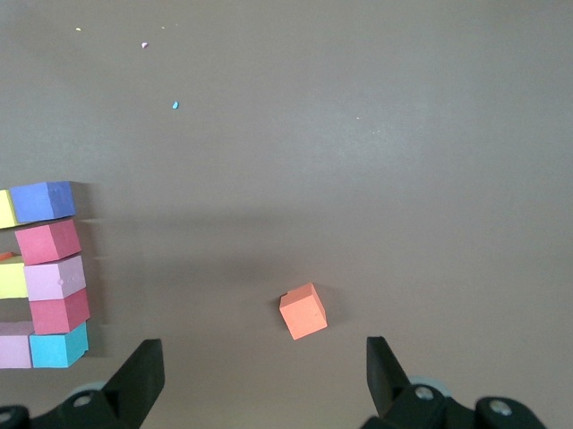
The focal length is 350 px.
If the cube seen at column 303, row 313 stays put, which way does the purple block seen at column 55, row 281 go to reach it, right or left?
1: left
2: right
2: right
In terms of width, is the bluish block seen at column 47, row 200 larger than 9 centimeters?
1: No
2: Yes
1: No
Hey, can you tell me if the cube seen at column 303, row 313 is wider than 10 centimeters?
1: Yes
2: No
2: No
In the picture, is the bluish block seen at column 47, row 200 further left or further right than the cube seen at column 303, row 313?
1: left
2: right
1: left
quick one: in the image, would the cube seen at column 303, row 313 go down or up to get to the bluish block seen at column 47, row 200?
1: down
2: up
2: up
